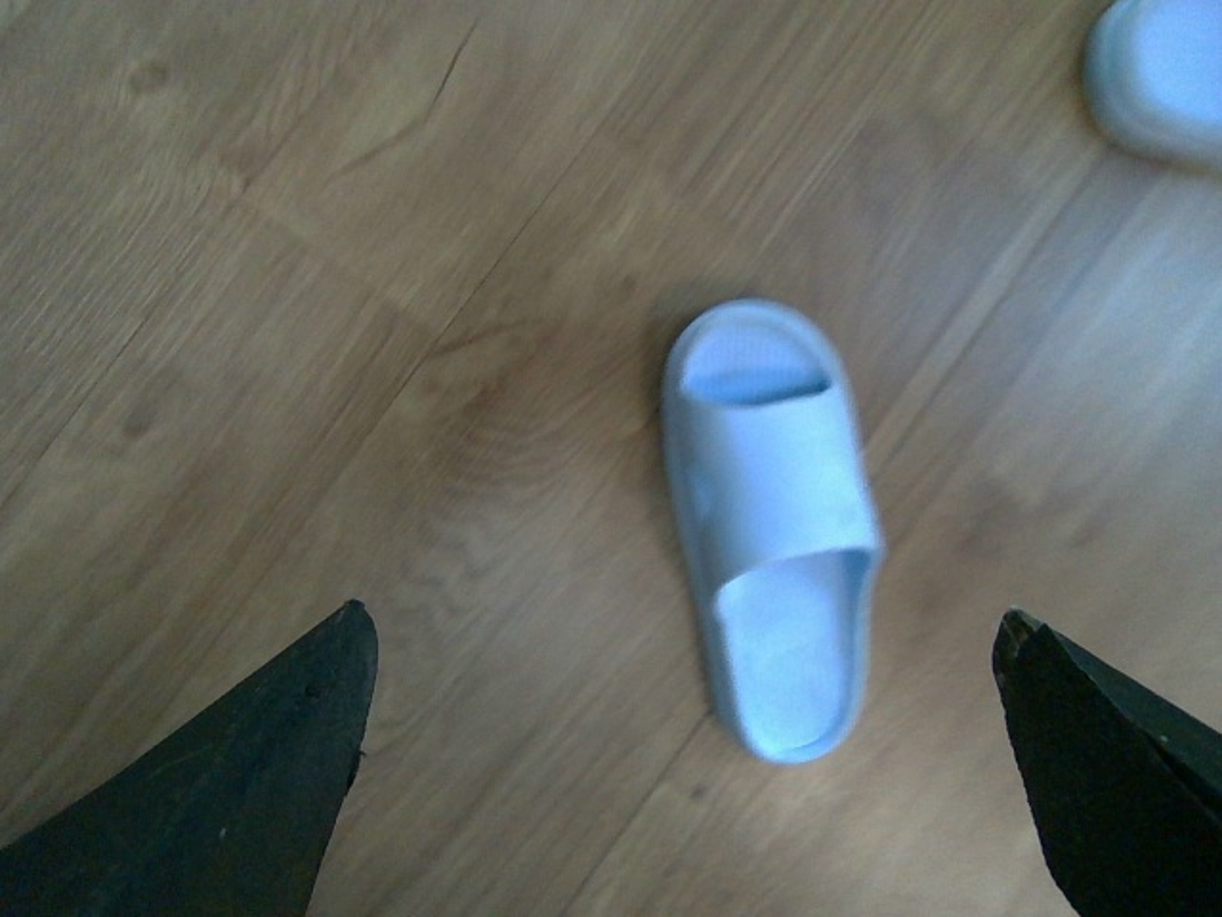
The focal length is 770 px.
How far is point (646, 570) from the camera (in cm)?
38.7
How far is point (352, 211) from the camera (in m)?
0.35
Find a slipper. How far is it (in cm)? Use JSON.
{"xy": [778, 524], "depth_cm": 33.6}
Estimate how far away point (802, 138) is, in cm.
38.4
